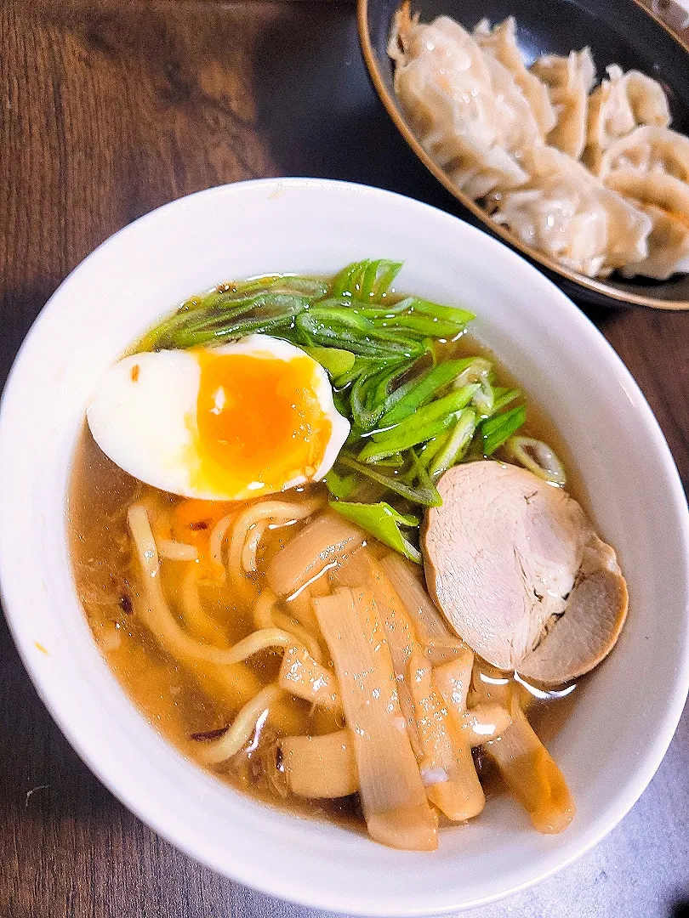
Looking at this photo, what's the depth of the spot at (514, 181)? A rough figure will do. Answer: 278 mm
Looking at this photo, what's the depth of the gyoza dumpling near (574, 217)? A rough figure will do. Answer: 273 mm
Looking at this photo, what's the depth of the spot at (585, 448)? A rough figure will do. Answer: 239 mm
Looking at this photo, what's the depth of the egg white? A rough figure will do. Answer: 219 mm
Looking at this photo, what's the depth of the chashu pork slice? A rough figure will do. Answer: 233 mm
